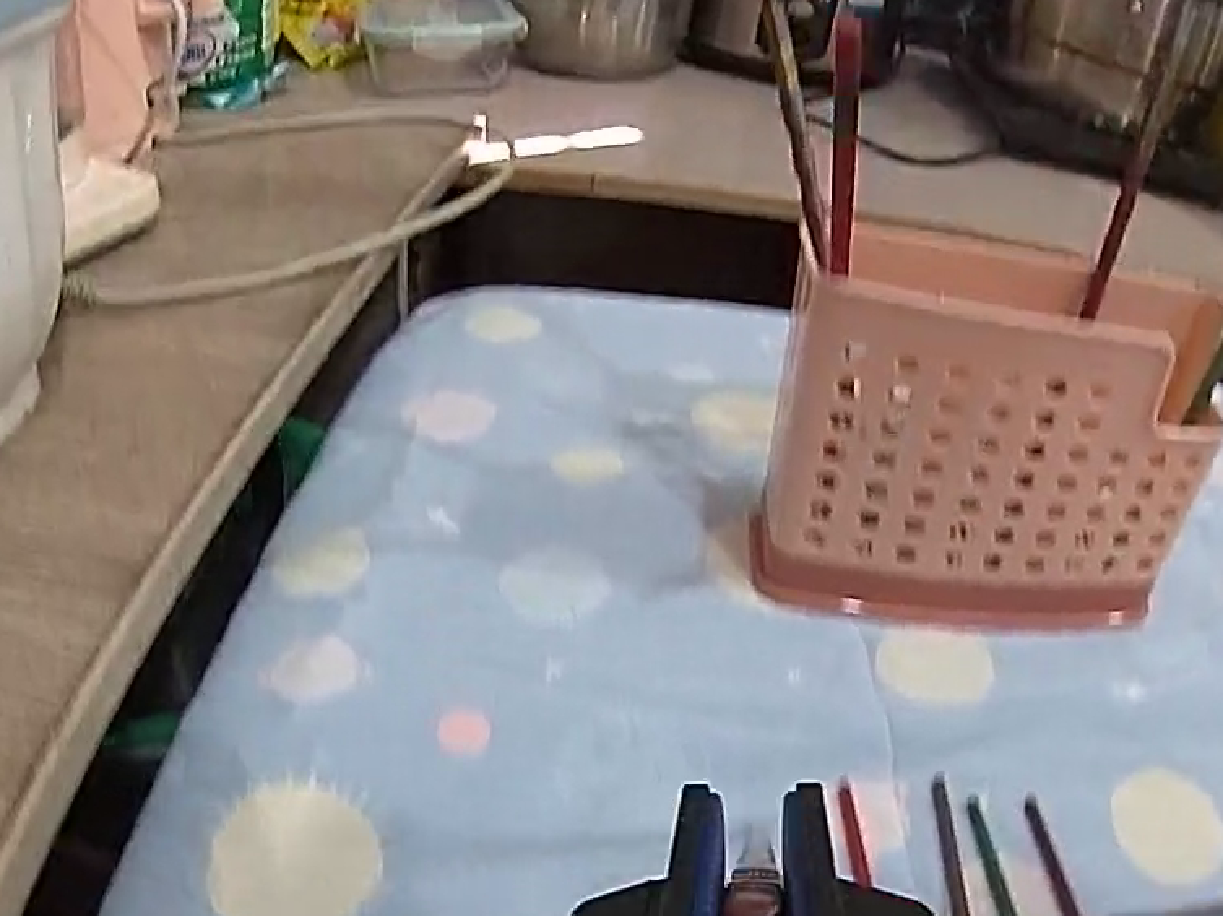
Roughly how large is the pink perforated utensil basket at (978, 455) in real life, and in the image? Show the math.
Actual size ~ 16.3 cm
Opposite edges: (966, 624), (1026, 247)
Apparent size = sqrt((1026 - 966)**2 + (624 - 247)**2) = 382 px
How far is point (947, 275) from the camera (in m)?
0.392
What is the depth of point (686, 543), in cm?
44.5
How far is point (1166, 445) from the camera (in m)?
0.379
